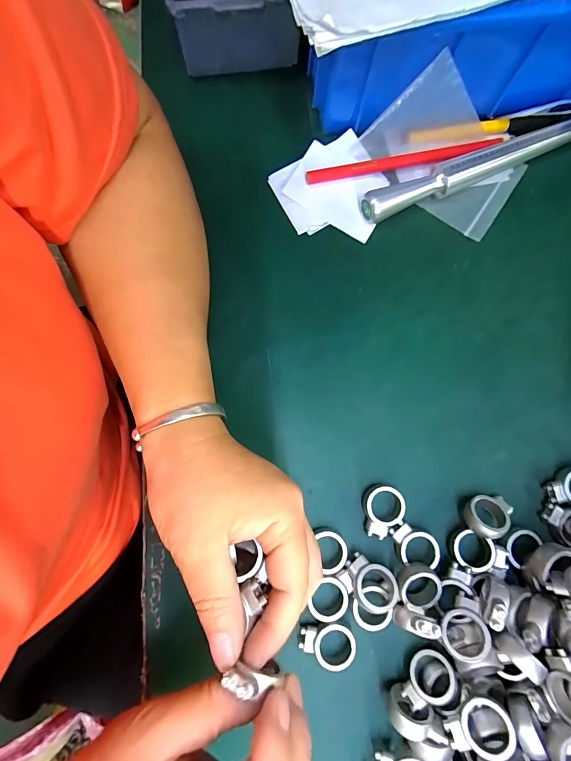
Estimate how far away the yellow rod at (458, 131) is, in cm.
28.3
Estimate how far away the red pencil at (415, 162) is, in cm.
27.8
